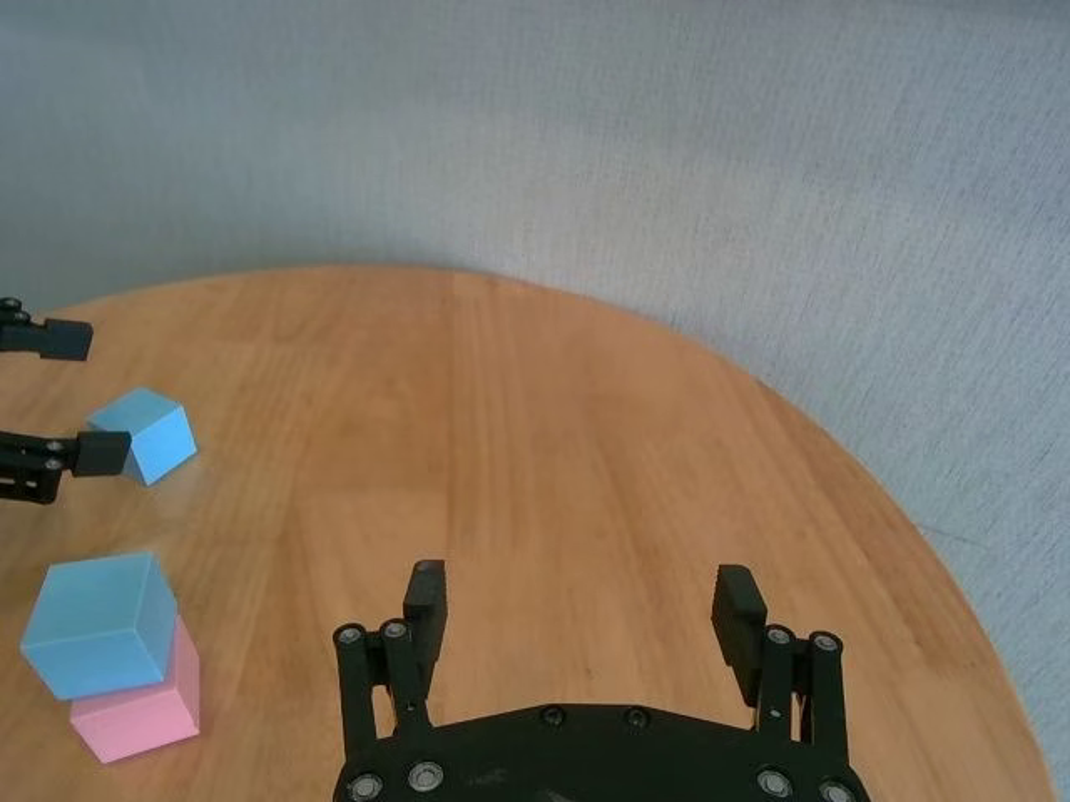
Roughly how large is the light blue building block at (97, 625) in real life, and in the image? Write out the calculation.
Real span ~ 4.1 cm
Edge pixels: (89, 559), (107, 692)
Span in the image = sqrt((107 - 89)**2 + (692 - 559)**2) = 134 px
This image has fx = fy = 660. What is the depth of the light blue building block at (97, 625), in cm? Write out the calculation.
Depth = focal length * real span / span in the image = 660 * 4.1 / 134 = 20.2 cm
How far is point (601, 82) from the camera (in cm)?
41.0
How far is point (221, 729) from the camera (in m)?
0.229
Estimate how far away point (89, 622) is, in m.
0.193
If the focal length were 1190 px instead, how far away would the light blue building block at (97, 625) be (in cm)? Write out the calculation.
Depth = focal length * real span / span in the image = 1190 * 4.1 / 134 = 36.4 cm
